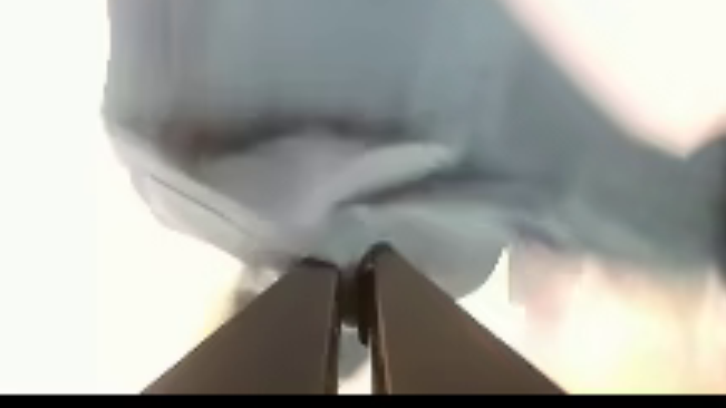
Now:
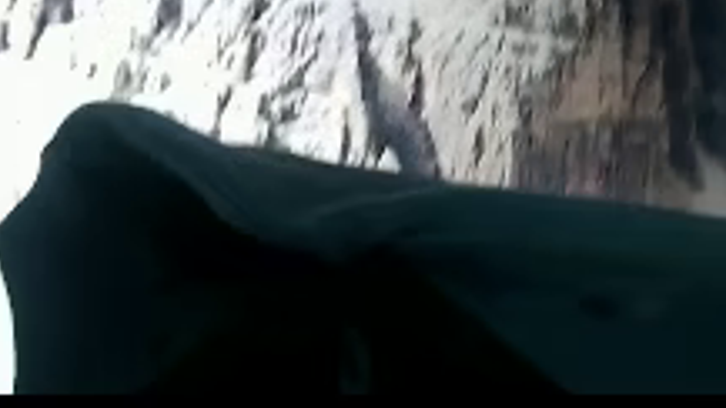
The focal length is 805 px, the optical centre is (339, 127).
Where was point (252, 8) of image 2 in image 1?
out of view
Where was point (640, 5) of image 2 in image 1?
out of view
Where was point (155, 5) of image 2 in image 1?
out of view
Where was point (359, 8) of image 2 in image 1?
out of view
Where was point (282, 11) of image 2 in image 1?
out of view
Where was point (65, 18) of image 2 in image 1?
out of view
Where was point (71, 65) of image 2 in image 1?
out of view
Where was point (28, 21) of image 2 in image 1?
out of view
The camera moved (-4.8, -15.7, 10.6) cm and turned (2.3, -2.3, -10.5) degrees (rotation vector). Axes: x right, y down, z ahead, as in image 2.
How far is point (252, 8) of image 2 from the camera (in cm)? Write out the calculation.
In image 1: out of view, so can't triangulate
Estimated depth: about 31.4 cm
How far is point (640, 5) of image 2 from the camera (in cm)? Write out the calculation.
In image 1: out of view, so can't triangulate
Estimated depth: about 43.4 cm
